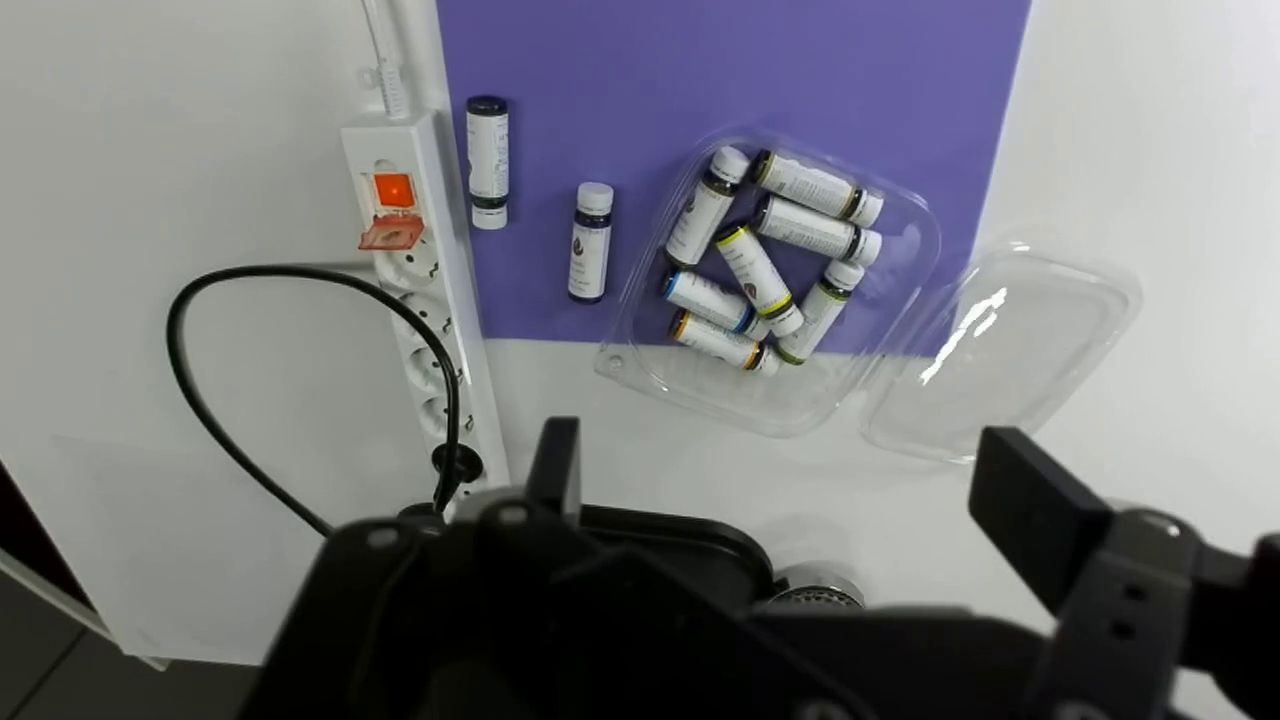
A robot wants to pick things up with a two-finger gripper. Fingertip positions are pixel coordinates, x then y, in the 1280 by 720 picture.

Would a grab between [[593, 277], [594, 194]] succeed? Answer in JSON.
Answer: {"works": false, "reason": "too_narrow"}

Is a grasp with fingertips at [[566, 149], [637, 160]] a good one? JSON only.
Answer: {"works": false, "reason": "misses"}

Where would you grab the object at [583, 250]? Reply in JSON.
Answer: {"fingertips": [[560, 233], [626, 244]]}

